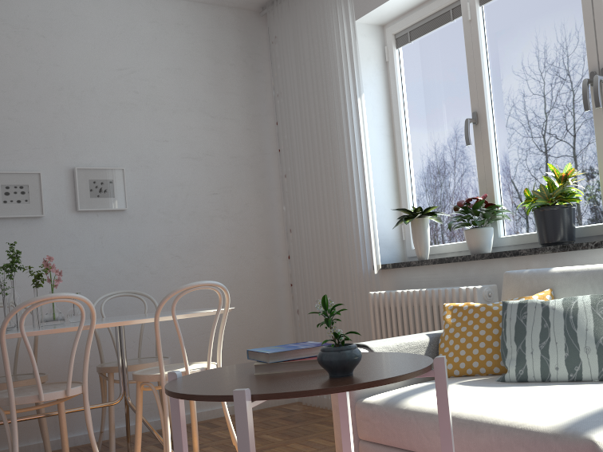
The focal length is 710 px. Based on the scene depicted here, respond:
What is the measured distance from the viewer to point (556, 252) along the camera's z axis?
10.2 feet

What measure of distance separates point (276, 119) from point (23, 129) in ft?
5.83

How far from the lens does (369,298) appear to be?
3999 mm

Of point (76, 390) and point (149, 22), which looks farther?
point (149, 22)

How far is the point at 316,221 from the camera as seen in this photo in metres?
4.72

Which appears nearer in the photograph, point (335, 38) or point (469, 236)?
point (469, 236)

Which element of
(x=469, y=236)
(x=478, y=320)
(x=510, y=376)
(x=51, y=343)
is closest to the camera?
(x=510, y=376)

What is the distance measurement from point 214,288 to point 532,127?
5.86 feet

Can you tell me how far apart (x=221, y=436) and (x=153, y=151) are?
1.93 m

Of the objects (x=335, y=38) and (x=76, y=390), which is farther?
(x=335, y=38)

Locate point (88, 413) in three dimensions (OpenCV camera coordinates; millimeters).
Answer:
(-917, 807, 3054)

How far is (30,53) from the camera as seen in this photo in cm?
448

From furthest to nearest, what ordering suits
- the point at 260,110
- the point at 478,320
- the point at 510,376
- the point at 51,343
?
1. the point at 260,110
2. the point at 51,343
3. the point at 478,320
4. the point at 510,376

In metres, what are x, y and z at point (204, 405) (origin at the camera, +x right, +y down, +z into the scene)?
(-0.66, 1.22, 4.79)

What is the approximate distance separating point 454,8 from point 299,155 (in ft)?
4.74

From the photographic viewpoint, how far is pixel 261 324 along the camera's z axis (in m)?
5.08

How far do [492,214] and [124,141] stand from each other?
8.03 ft

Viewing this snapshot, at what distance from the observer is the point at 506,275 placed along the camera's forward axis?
9.83 ft

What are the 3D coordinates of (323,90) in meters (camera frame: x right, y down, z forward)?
(0.14, -0.87, 4.58)

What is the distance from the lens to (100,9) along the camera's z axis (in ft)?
15.6

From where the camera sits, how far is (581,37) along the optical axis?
10.8 feet

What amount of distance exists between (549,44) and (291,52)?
1.95 meters

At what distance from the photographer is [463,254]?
397 centimetres
